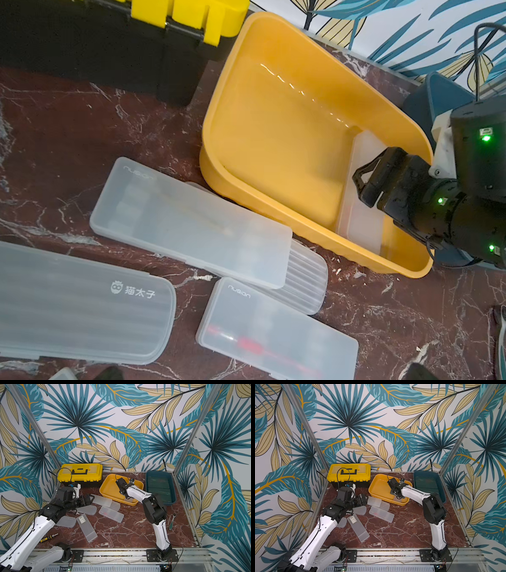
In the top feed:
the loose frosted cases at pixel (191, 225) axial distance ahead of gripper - 184 mm.
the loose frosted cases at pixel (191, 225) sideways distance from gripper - Left by 71 mm.
